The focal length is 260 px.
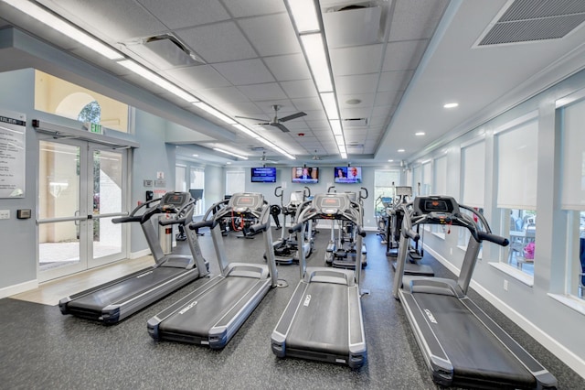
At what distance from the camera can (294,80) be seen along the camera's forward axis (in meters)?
3.61

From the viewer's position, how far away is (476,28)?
199 cm

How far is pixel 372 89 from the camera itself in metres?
3.84

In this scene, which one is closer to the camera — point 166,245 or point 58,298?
point 58,298

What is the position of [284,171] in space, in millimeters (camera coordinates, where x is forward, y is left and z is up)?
(12086, 360, 1080)

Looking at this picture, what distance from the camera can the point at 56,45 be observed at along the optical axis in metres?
2.76

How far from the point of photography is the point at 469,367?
210 cm

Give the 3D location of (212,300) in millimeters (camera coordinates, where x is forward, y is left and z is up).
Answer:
(3283, 1007, -1329)

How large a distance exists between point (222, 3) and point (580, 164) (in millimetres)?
3548

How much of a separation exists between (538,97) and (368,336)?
329 cm

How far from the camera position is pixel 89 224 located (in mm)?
4961

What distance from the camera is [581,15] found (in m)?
1.83

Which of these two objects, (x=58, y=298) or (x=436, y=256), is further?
(x=436, y=256)

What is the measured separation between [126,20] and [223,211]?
269 centimetres

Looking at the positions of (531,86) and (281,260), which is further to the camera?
(281,260)

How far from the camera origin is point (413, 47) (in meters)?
2.69

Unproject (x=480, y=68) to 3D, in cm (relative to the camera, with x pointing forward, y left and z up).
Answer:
(262, -189, 127)

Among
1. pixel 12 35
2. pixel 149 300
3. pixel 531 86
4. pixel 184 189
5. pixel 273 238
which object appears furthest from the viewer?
pixel 184 189

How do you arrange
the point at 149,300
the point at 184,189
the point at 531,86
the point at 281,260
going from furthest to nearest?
the point at 184,189, the point at 281,260, the point at 149,300, the point at 531,86

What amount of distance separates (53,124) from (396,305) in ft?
19.4

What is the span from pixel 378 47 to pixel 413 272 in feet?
13.0

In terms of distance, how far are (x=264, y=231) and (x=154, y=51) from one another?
2.69 metres

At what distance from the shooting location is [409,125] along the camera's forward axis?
4.91 meters
